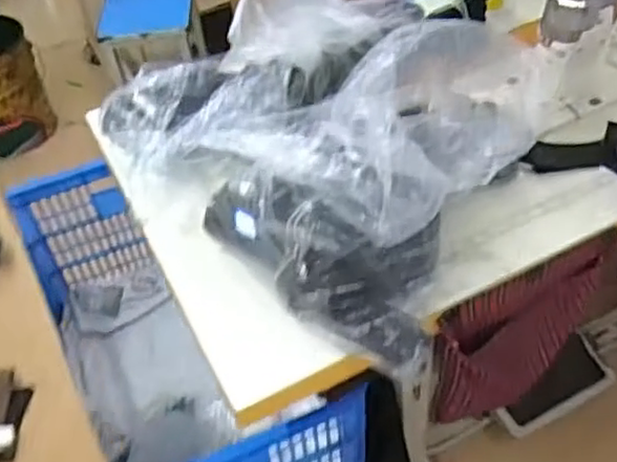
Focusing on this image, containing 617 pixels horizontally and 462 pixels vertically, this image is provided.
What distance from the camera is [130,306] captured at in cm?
127.4

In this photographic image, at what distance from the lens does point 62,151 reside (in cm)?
199.0

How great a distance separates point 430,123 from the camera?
74.4 cm

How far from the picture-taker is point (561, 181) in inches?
32.84

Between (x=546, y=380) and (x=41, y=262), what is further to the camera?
(x=546, y=380)

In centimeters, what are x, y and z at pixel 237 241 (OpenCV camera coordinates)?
(-7.1, 1.0, 71.3)

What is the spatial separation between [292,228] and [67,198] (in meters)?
0.636

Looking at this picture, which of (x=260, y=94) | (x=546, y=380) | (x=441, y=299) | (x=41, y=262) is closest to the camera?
(x=441, y=299)

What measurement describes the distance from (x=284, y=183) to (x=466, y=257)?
9.19 inches

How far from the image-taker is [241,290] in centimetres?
74.9

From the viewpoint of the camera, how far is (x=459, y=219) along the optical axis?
0.806 metres

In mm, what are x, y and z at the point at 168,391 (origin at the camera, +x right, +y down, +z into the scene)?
(-234, 267, 1188)

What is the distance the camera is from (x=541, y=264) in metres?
0.779

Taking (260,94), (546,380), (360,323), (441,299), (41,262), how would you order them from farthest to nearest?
(546,380), (41,262), (260,94), (441,299), (360,323)

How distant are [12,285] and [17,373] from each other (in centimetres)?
12.1

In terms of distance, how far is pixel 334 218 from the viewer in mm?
644

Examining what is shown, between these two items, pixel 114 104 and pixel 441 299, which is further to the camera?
pixel 114 104

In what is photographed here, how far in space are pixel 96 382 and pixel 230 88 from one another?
602mm

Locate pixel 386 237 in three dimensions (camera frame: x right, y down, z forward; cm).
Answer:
(6.8, 0.5, 61.2)

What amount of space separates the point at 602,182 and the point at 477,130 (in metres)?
0.201

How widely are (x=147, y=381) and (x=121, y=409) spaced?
6.8 centimetres

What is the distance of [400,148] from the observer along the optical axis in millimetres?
676

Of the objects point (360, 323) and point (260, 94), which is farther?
point (260, 94)
